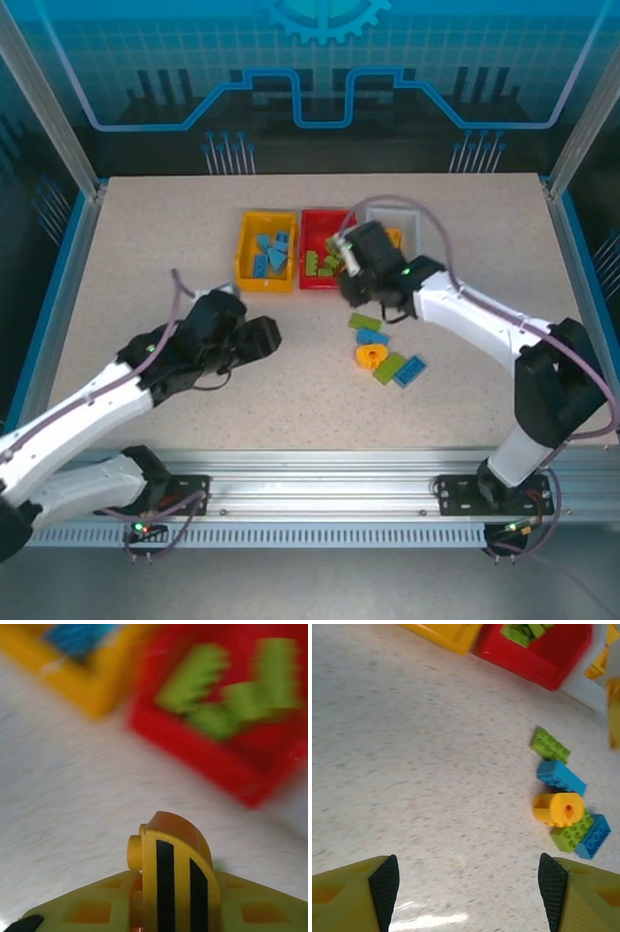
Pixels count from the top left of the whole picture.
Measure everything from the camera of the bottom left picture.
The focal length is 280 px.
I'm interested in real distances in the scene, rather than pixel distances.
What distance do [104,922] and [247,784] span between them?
150 millimetres

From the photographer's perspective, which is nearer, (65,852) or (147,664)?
(147,664)

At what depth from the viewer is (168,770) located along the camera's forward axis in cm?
23.7

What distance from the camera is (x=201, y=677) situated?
219mm

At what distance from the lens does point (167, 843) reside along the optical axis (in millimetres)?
70

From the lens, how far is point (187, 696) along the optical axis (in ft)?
0.708

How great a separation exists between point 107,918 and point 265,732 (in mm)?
215

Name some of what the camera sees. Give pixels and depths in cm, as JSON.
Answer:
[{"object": "yellow-black striped brick", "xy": [170, 867], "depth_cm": 6.9}]

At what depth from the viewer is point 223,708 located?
0.228 meters

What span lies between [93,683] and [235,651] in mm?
142

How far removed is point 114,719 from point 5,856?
0.144m

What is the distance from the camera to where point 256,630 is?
0.855 ft

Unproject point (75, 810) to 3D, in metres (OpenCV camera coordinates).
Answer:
(-0.065, 0.027, 0.233)

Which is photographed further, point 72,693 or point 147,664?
point 72,693

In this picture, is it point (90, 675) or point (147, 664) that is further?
point (90, 675)

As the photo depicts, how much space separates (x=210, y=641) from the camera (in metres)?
0.246

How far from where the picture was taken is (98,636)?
0.789 feet

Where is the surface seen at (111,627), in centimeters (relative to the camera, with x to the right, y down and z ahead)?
(-3.5, -12.4, 23.3)
